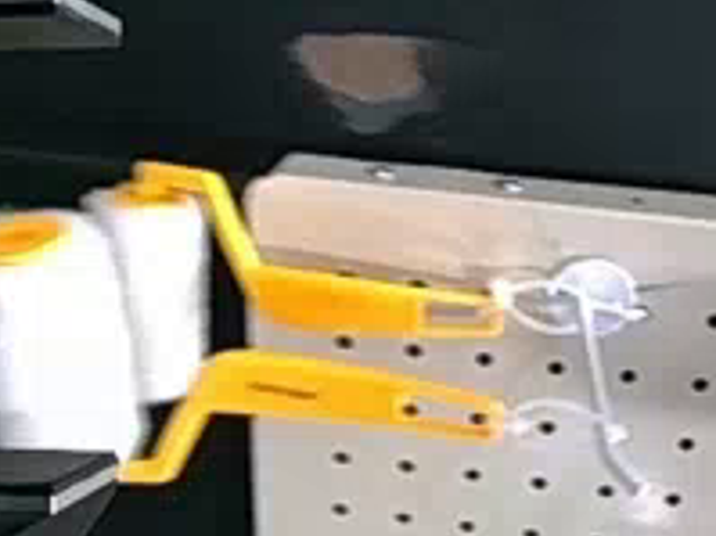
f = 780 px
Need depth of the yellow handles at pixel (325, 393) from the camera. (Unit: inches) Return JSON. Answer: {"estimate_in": 9.5}
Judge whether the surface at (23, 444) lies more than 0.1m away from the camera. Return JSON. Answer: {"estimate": true}
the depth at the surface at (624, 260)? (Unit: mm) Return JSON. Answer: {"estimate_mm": 286}
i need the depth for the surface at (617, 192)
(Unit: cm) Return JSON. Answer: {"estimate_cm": 29.6}
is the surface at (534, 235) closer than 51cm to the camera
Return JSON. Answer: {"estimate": true}
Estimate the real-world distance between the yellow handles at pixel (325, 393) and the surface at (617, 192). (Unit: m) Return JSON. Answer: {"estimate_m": 0.141}
